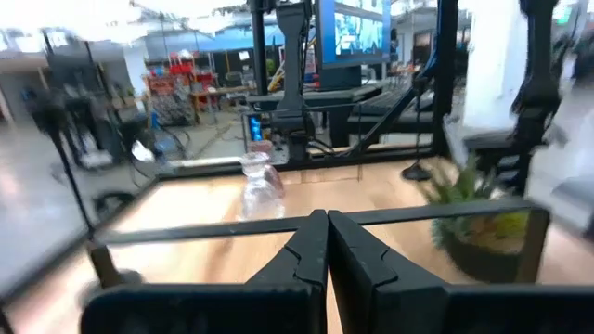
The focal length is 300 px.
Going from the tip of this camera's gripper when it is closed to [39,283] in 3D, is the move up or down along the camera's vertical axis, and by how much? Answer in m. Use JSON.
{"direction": "down", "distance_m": 0.135}

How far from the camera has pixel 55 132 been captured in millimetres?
303

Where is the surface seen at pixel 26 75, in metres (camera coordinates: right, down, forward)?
(-3.310, -1.137, 3.601)

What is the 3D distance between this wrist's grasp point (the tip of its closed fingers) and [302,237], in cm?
3.0

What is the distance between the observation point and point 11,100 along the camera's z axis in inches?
143.79

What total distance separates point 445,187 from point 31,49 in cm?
483.4

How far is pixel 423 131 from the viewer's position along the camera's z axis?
2.775 ft

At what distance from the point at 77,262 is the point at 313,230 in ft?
1.674

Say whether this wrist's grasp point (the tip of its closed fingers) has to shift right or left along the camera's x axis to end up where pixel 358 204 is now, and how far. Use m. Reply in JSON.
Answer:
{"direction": "right", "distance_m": 0.104}

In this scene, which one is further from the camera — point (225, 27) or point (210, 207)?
point (225, 27)

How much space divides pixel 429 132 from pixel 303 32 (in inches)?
17.15

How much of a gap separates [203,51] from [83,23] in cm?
140.2

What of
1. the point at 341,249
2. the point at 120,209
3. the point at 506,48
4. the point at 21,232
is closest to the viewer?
the point at 341,249

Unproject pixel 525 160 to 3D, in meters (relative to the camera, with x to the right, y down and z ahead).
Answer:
(0.581, -0.022, 0.764)

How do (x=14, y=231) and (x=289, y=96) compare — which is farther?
(x=14, y=231)

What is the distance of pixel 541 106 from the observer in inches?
28.09

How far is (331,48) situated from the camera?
1003 millimetres

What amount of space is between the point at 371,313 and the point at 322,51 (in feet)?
3.277

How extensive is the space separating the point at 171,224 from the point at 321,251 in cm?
56.1

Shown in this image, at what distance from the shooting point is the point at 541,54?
679mm

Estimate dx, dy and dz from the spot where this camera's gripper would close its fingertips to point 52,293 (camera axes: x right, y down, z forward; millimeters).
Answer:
(-334, 144, 279)

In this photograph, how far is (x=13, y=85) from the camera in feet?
11.830

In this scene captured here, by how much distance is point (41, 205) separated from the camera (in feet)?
8.754

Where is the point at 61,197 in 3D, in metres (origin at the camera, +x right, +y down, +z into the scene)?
(-2.235, 0.261, 2.790)

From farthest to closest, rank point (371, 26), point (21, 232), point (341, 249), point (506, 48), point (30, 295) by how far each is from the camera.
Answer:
point (506, 48)
point (21, 232)
point (371, 26)
point (30, 295)
point (341, 249)

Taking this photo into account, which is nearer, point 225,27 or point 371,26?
point 371,26

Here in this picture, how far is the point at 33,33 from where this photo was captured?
3466mm
